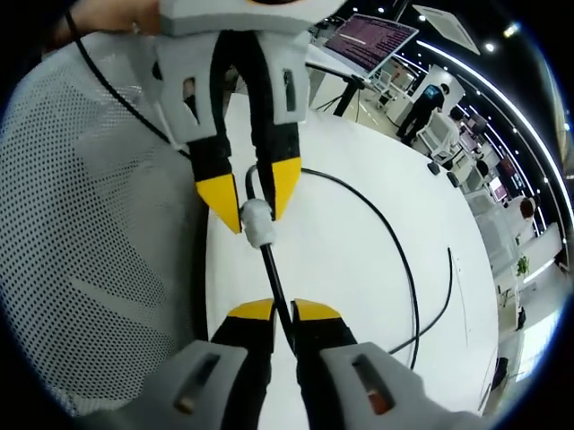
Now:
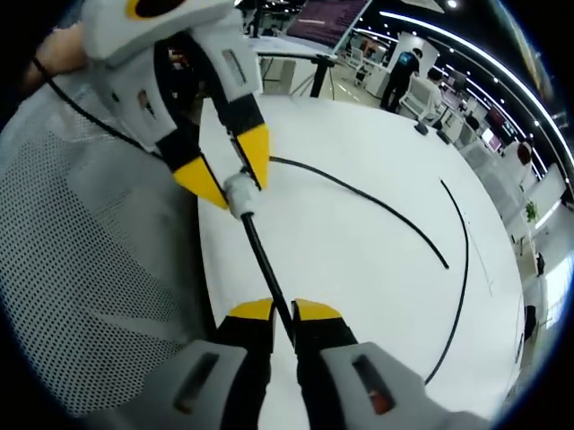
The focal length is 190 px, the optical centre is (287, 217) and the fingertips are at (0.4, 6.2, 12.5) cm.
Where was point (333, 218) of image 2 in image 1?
[339, 240]
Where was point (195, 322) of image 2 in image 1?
[185, 318]
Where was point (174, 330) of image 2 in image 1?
[161, 321]
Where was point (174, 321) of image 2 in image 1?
[162, 312]
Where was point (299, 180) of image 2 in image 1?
[314, 197]
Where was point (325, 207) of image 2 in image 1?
[334, 228]
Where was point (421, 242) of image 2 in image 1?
[406, 281]
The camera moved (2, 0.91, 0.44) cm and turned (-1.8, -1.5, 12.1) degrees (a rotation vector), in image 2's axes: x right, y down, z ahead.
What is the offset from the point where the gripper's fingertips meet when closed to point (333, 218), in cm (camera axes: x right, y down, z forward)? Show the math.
Match in image 1: (339, 240)
Lens distortion: too large to triangulate
Depth by eye ≈ 25.1 cm
Right of the camera = (x - centre x) * depth / focal length = (333 - 287) * 25.1 / 190 = 6.1 cm
Down from the camera = (y - centre y) * depth / focal length = (218 - 217) * 25.1 / 190 = 0.1 cm
Offset = (right, down, depth) - fingertips = (6.1, 0.1, 25.1) - (0.4, 6.2, 12.5) = (5.7, -6.1, 12.6) cm
Would the fingertips close on that exact spot? no
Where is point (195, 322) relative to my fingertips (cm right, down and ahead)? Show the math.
Match in image 1: (185, 318)
Lens distortion: too large to triangulate
Depth by eye ≈ 16.1 cm
Right of the camera ≈ -9.7 cm
Down from the camera ≈ 11.2 cm
Offset = (right, down, depth) - fingertips = (-9.7, 11.2, 16.1) - (0.4, 6.2, 12.5) = (-10.1, 5.0, 3.6) cm
Would the fingertips close on that exact spot? no
